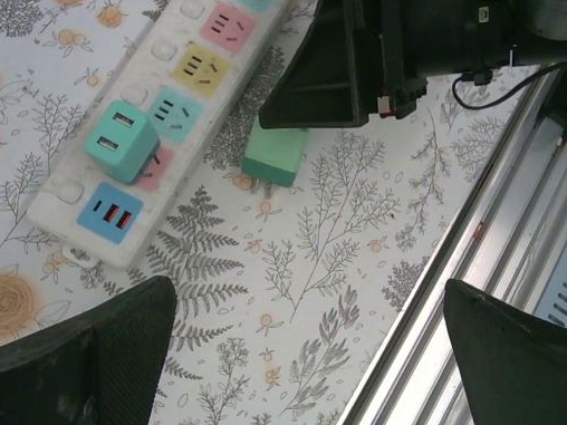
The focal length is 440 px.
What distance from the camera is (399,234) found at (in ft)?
1.187

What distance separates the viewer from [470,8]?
22.3 cm

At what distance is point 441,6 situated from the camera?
0.229m

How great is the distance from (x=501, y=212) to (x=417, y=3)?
21.9cm

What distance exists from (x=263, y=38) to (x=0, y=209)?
0.777ft

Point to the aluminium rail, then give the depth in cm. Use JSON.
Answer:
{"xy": [487, 243], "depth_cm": 37.0}

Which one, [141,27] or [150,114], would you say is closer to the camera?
[150,114]

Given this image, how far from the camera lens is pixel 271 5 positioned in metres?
0.356

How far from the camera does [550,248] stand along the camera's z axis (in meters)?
0.376

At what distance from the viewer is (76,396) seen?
3.41 inches

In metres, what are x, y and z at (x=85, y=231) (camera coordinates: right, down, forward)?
(-0.135, 0.013, 0.304)

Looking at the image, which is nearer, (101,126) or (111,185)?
(101,126)

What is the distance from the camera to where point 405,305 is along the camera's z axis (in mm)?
351

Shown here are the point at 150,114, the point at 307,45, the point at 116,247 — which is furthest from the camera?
the point at 150,114

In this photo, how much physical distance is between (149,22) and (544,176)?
37.3cm

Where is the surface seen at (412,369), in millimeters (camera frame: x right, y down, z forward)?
(104, 127, 341)

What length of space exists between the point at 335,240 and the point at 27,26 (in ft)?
0.981

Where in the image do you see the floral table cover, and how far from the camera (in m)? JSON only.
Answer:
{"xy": [319, 266], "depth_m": 0.349}

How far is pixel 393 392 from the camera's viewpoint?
1.103 feet

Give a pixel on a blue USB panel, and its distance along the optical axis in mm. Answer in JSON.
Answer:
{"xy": [108, 212], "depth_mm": 309}
